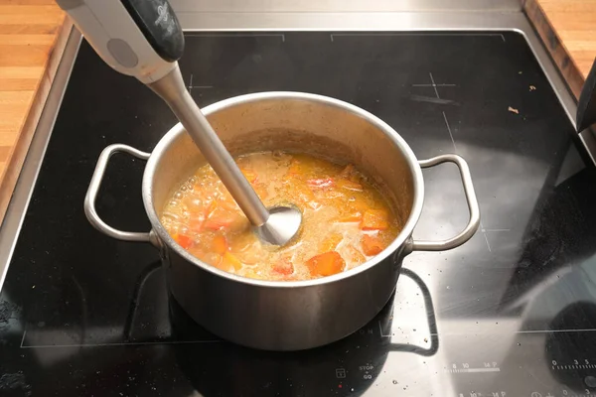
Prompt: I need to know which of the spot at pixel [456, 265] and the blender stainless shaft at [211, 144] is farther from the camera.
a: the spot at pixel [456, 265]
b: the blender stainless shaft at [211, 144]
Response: a

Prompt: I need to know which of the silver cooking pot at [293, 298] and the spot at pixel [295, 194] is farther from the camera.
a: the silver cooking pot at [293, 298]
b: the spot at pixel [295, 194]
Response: b

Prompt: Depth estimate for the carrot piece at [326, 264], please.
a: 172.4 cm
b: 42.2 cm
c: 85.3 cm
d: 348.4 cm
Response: c

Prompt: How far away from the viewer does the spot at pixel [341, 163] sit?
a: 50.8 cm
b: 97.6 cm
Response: b

